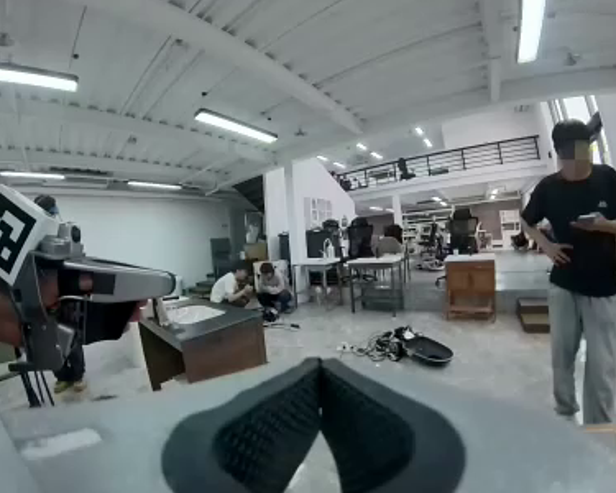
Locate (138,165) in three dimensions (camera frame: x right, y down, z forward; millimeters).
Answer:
(-3241, -1520, 4110)

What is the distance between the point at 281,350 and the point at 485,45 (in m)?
3.773

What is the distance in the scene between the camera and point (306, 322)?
343.7 cm

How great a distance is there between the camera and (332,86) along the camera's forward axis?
8.411 feet

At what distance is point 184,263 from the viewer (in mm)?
5682

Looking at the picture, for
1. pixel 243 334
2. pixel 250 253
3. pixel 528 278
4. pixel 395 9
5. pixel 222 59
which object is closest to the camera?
pixel 243 334

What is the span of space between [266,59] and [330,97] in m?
1.081

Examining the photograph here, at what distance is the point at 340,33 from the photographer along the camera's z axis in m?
1.729

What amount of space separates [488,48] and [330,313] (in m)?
3.872

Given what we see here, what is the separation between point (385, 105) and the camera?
305.3 centimetres

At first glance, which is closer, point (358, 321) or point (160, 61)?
point (160, 61)

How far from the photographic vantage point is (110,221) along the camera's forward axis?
14.903ft

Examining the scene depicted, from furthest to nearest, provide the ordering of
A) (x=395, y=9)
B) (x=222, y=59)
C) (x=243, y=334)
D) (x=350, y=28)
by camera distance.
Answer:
1. (x=222, y=59)
2. (x=350, y=28)
3. (x=395, y=9)
4. (x=243, y=334)

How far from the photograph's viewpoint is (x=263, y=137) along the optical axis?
119.99 inches

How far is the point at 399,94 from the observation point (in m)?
2.765

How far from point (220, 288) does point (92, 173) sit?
12.351ft

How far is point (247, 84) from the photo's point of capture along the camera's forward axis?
241.8cm

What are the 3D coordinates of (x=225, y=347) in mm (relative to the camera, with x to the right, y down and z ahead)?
(-410, 505, 1171)

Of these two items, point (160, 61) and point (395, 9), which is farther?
point (160, 61)

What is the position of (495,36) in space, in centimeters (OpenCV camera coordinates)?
(165.3, -184.7, 144.3)

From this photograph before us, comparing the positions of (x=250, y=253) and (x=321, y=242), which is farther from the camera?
(x=250, y=253)

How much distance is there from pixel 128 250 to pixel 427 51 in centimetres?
622.1

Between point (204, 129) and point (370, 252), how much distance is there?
3320mm
